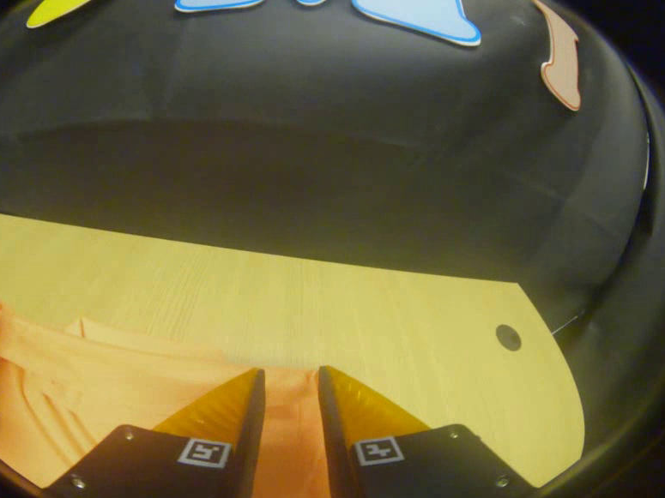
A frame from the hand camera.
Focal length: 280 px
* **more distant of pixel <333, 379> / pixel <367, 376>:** pixel <367, 376>
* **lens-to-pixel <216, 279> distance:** 29 cm
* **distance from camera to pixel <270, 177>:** 29 cm
